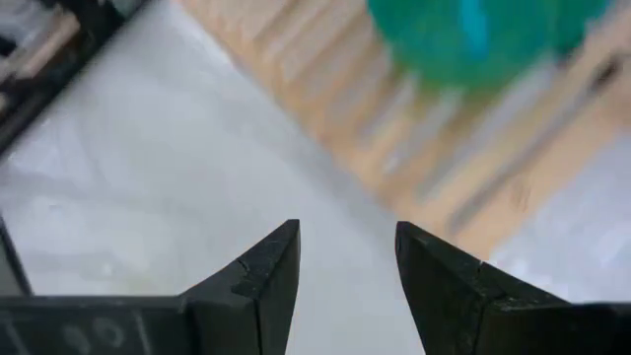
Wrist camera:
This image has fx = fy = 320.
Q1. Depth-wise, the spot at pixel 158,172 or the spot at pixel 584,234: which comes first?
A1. The spot at pixel 584,234

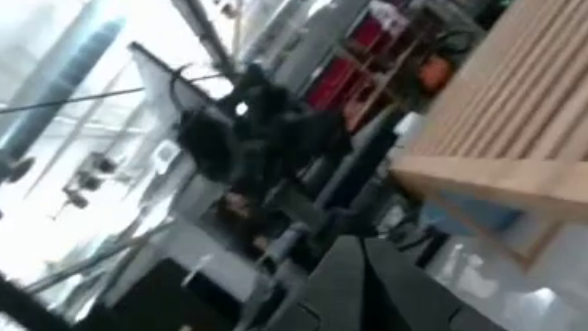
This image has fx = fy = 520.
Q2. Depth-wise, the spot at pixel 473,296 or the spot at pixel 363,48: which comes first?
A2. The spot at pixel 473,296

